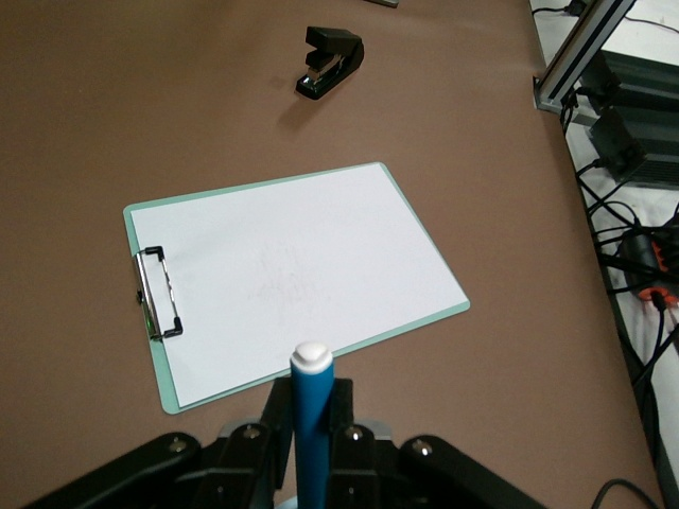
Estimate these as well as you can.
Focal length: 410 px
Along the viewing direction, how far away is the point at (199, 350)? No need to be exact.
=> approx. 35cm
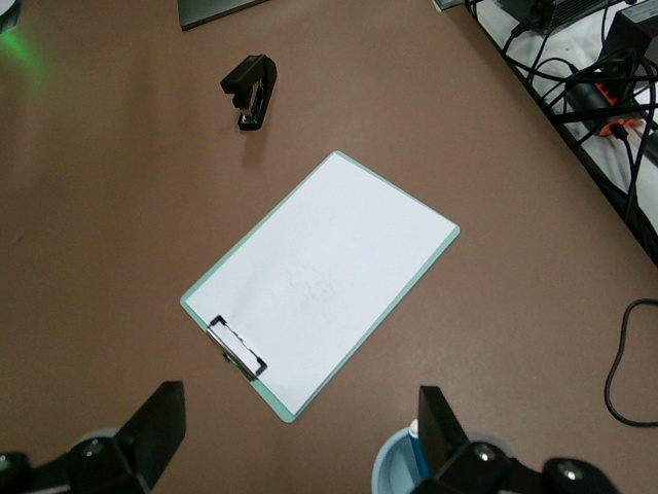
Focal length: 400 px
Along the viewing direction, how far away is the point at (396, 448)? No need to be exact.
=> approx. 34cm
